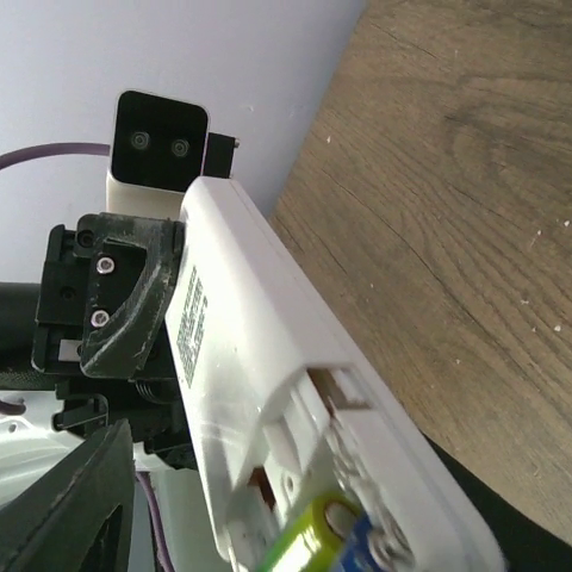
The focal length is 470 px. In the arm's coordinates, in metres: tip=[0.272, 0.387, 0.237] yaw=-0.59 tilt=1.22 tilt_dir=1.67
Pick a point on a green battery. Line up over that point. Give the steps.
Green battery: at (310, 545)
Spot straight below the gripper: (279, 453)
Offset right in the image: about 0.026 m
Offset up in the image: about -0.012 m
Image right, in the arm's axes = (cos(yaw), sin(yaw)) = (cos(-0.59), sin(-0.59)) = (0.831, -0.556)
Image up, in the arm's axes = (-sin(yaw), cos(yaw)) = (0.556, 0.831)
Move = offset right * image right + offset up * image up = 0.026 * (0.831, -0.556) + (-0.012) * (0.556, 0.831) = (0.015, -0.024) m
Target = tip + move = (0.272, 0.387) + (0.015, -0.024) = (0.287, 0.363) m
Length of the move = sqrt(0.015^2 + (-0.024)^2) = 0.028 m
Lined up to begin with (within 0.02 m)? 0.028 >= 0.02, so no
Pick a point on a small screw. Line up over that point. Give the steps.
Small screw: at (105, 265)
Spot straight below the gripper: (279, 453)
Offset right in the image: about -0.091 m
Offset up in the image: about 0.071 m
Image right, in the arm's axes = (cos(yaw), sin(yaw)) = (cos(-0.59), sin(-0.59)) = (0.831, -0.556)
Image up, in the arm's axes = (-sin(yaw), cos(yaw)) = (0.556, 0.831)
Move = offset right * image right + offset up * image up = -0.091 * (0.831, -0.556) + 0.071 * (0.556, 0.831) = (-0.036, 0.110) m
Target = tip + move = (0.272, 0.387) + (-0.036, 0.110) = (0.236, 0.497) m
Length of the move = sqrt((-0.036)^2 + 0.110^2) = 0.116 m
Lined up to begin with (within 0.02 m)? 0.116 >= 0.02, so no
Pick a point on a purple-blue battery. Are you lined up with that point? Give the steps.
Purple-blue battery: at (360, 554)
Spot straight below the gripper: (279, 453)
Offset right in the image: about 0.037 m
Offset up in the image: about -0.012 m
Image right, in the arm's axes = (cos(yaw), sin(yaw)) = (cos(-0.59), sin(-0.59)) = (0.831, -0.556)
Image up, in the arm's axes = (-sin(yaw), cos(yaw)) = (0.556, 0.831)
Move = offset right * image right + offset up * image up = 0.037 * (0.831, -0.556) + (-0.012) * (0.556, 0.831) = (0.024, -0.031) m
Target = tip + move = (0.272, 0.387) + (0.024, -0.031) = (0.296, 0.356) m
Length of the move = sqrt(0.024^2 + (-0.031)^2) = 0.039 m
Lined up (within 0.02 m)? 0.039 >= 0.02, so no
